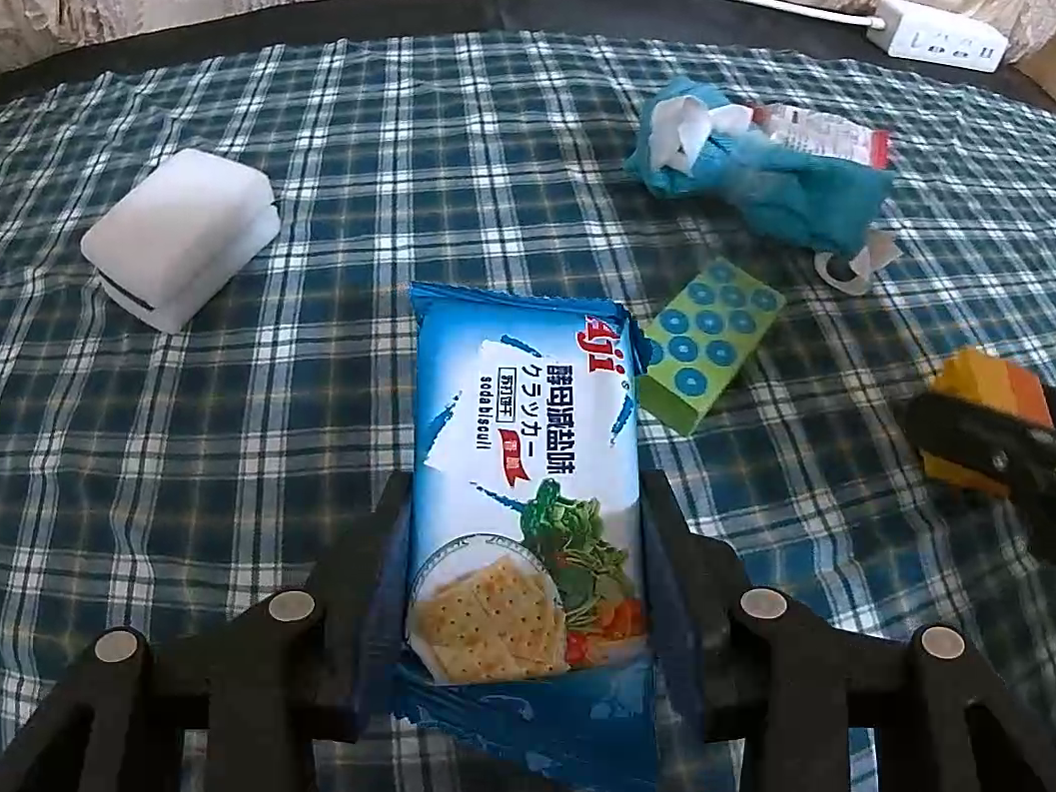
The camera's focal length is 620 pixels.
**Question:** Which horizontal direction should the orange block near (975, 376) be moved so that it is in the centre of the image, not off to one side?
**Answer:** Left.

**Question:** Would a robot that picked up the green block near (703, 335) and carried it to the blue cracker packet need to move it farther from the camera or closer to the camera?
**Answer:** Closer.

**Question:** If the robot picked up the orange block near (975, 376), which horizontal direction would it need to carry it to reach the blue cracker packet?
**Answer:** Left.

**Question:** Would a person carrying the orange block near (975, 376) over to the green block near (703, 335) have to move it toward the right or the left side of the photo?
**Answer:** Left.

